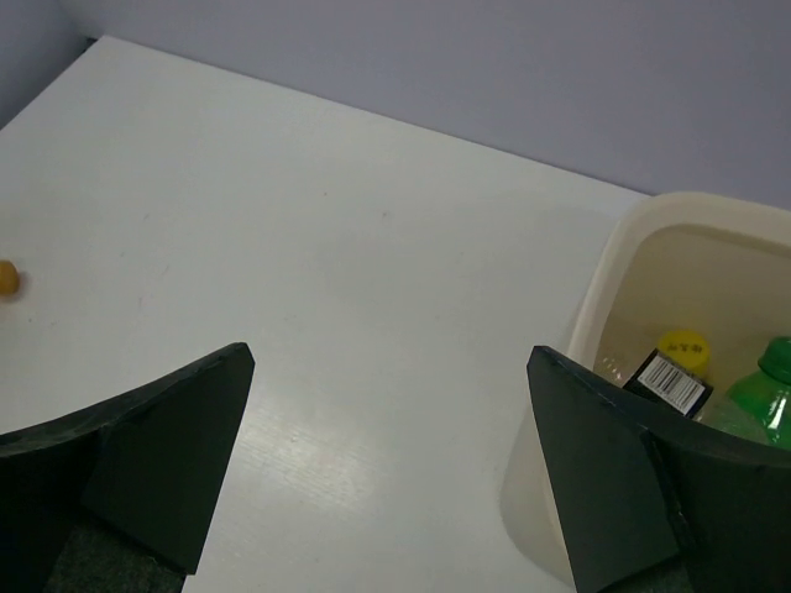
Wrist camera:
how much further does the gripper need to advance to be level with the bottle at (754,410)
0.061 m
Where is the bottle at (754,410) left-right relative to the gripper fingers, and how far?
right by 0.229 m
